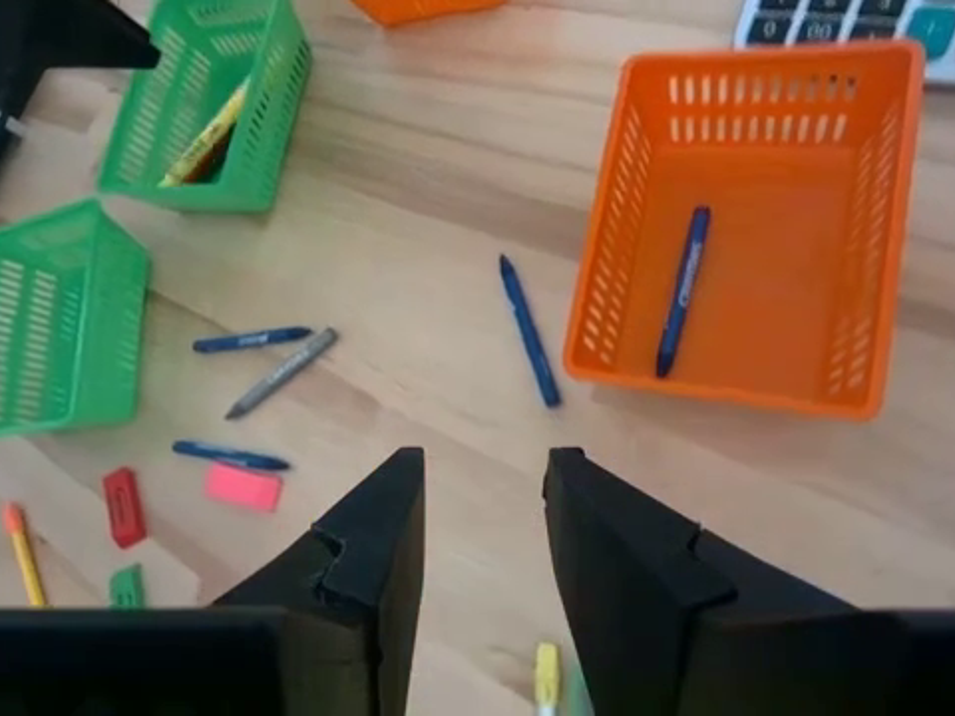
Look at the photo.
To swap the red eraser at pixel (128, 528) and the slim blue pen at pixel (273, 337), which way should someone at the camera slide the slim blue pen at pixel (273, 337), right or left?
left
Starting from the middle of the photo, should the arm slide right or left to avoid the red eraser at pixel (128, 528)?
right
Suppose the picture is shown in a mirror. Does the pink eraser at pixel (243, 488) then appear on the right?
yes
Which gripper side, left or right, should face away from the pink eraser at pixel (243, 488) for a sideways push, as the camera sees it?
right
